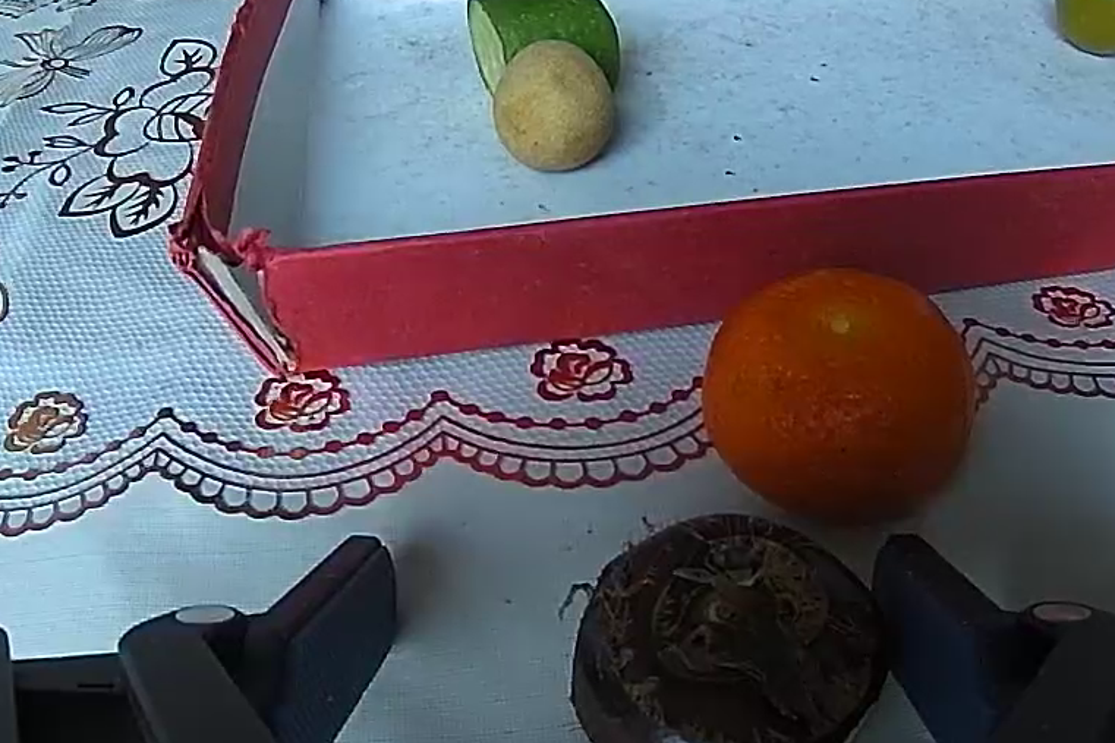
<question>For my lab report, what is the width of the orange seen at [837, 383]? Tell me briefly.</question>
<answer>Probably around 4.4 cm.</answer>
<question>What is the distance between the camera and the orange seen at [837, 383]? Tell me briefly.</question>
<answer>About 16.4 cm.</answer>
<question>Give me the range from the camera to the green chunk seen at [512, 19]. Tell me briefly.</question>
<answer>26.2 cm or so.</answer>
